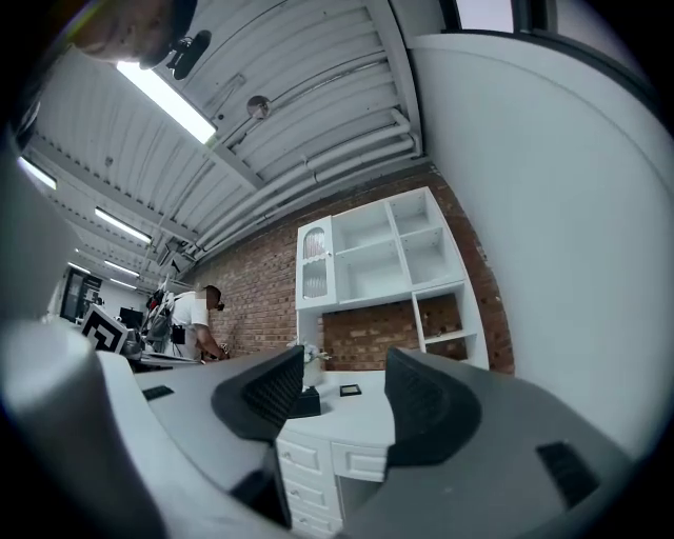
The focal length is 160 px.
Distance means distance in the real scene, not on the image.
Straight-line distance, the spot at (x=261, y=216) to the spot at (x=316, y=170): 0.91 metres.
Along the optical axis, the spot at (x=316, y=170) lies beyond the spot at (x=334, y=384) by 0.58 metres.
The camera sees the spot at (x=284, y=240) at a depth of 1.73 metres.
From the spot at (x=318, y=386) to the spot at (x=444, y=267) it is 1.09 metres.
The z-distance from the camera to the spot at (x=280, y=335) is 1.33 metres.
